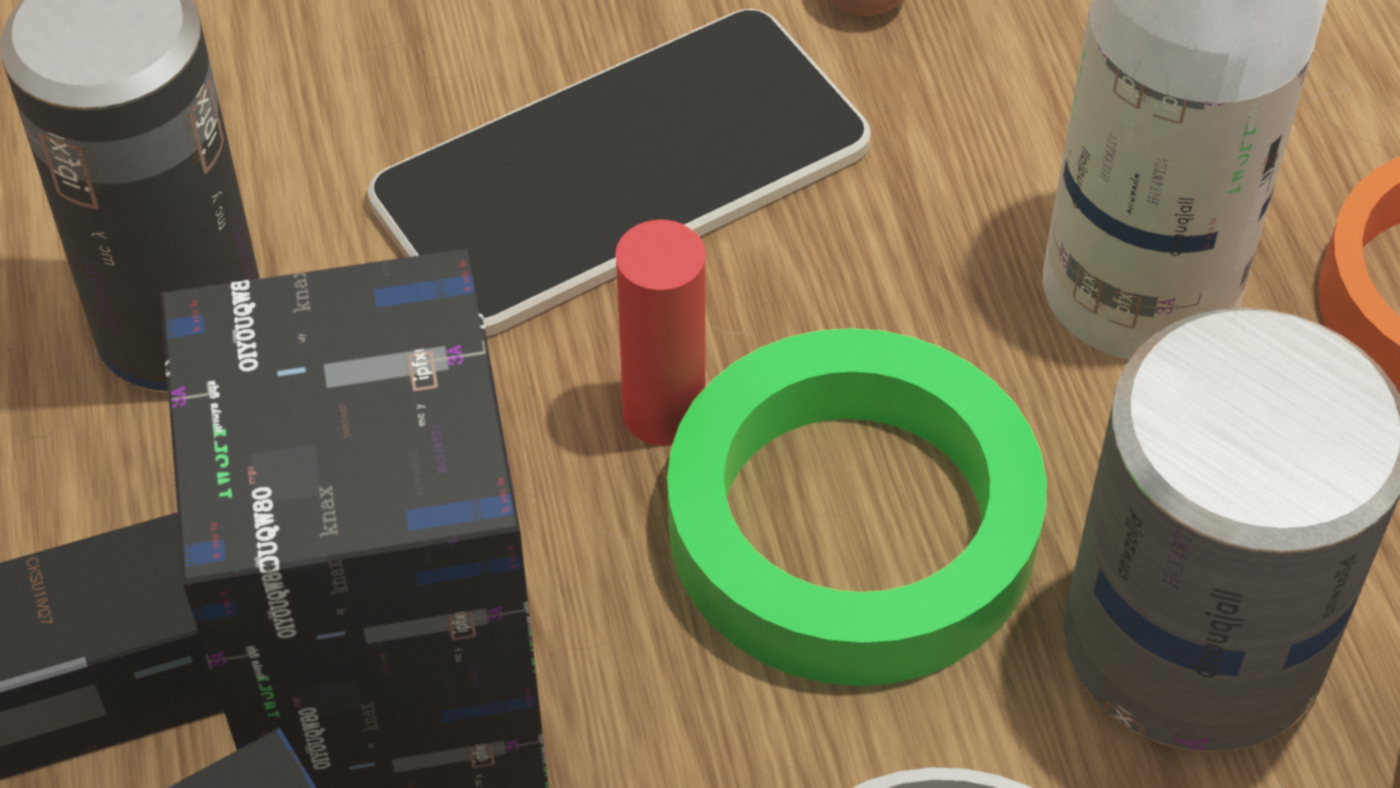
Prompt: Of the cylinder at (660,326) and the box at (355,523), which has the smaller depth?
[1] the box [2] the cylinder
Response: [1]

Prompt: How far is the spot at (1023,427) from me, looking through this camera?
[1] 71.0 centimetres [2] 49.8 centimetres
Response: [1]

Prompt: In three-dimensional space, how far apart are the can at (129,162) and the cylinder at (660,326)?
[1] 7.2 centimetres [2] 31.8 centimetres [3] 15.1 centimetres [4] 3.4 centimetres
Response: [3]

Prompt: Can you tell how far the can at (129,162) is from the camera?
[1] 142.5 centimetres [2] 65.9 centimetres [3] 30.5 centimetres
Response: [2]

